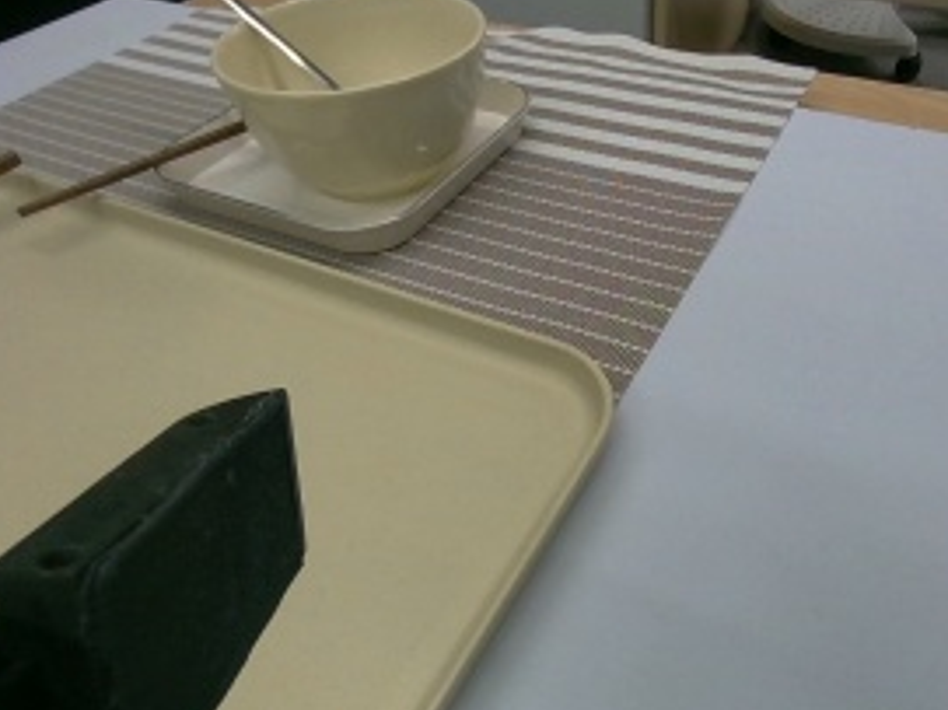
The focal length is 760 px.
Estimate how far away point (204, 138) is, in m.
0.369
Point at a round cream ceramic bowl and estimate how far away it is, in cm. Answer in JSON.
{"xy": [362, 138], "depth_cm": 31.4}
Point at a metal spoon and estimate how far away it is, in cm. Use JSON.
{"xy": [253, 19], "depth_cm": 35.2}
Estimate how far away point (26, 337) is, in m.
0.300
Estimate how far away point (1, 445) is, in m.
0.260
